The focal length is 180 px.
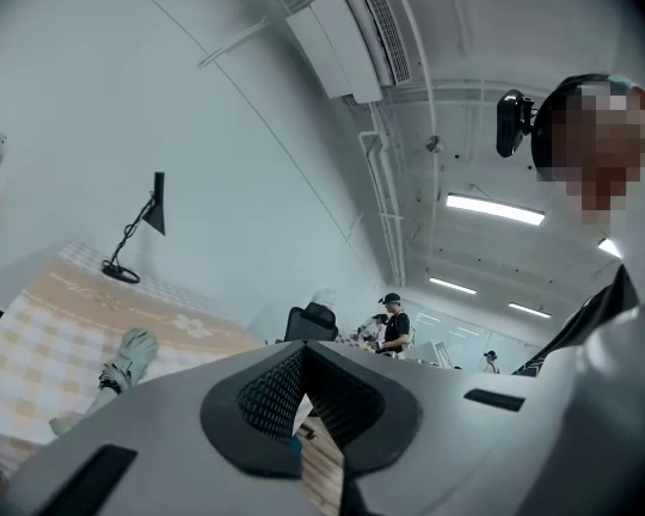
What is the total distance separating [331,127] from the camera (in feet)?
5.876

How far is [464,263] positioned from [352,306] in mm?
2796

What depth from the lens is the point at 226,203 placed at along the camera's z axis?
1.145 metres

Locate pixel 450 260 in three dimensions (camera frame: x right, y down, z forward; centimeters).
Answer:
(299.7, 8.8, 381.1)

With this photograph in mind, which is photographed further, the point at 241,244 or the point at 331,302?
the point at 331,302

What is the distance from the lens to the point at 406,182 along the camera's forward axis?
7.982 ft

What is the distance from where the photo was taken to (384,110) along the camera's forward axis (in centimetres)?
149.0

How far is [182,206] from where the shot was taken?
0.902m

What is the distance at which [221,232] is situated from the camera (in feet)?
3.836

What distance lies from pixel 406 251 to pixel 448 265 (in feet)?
3.842

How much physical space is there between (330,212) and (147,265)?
1887 mm

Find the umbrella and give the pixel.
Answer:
[122,362]

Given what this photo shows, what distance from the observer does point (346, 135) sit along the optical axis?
2.047 m

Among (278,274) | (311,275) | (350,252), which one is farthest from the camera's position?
(350,252)

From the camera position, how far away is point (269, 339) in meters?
1.838

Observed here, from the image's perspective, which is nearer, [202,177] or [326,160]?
[202,177]

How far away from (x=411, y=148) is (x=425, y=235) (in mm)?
2219

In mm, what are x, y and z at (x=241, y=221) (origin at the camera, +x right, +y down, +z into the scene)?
(-616, -280, 1281)
